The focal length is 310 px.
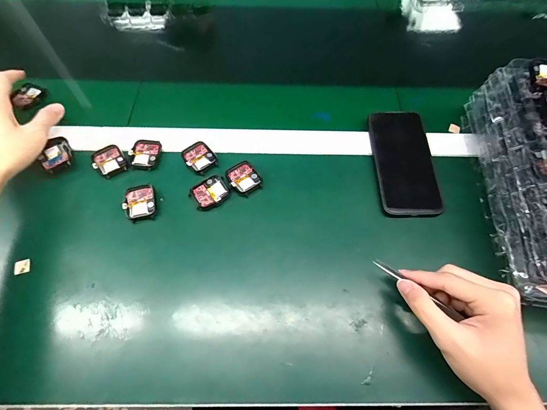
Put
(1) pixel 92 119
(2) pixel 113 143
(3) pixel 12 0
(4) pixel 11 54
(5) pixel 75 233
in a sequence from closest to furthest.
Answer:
(5) pixel 75 233 < (2) pixel 113 143 < (1) pixel 92 119 < (3) pixel 12 0 < (4) pixel 11 54

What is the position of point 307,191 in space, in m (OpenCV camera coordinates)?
(0.047, -0.018, 0.420)

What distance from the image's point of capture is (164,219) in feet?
1.298

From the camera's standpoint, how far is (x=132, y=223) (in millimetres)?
393

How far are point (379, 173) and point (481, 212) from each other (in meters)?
0.139

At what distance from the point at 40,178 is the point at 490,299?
52.2cm

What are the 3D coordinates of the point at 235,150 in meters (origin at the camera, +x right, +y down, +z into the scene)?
(-0.051, -0.075, 0.438)

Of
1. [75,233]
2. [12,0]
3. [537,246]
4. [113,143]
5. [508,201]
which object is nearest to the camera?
[537,246]

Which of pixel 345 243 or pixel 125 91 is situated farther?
pixel 125 91

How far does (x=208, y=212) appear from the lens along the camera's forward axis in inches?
15.70

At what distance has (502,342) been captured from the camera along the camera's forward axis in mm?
262

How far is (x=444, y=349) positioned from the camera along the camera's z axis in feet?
0.910

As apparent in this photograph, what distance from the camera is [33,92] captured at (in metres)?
0.489

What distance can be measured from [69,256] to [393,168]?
1.349 feet

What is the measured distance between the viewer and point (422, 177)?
40.4cm

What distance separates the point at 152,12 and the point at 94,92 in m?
0.389

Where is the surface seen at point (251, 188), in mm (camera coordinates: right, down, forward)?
(-27, -22, 406)

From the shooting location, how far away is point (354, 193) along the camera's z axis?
0.408 metres

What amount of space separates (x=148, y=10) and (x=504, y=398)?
94.5 centimetres

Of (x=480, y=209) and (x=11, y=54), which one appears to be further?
(x=11, y=54)

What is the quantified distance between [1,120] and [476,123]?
1.970ft

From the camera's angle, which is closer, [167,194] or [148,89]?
[167,194]

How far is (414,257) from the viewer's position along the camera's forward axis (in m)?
0.380
